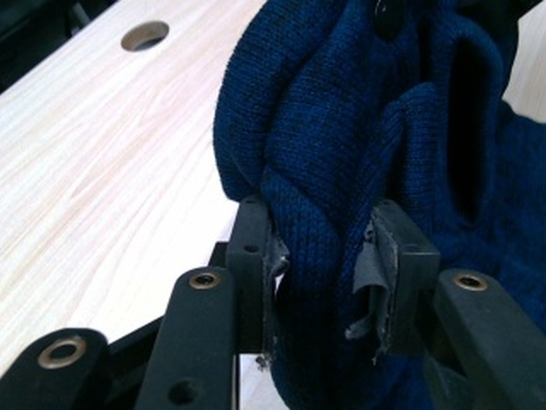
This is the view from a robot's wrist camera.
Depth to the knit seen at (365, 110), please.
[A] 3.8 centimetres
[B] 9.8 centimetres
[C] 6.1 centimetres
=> B
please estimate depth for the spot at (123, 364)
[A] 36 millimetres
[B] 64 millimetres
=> B
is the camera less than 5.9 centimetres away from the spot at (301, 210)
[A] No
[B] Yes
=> A
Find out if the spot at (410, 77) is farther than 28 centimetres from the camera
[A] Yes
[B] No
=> B
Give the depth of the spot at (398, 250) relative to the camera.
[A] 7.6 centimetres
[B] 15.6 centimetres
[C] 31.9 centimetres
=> A
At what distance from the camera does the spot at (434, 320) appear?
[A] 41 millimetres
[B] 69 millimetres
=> B
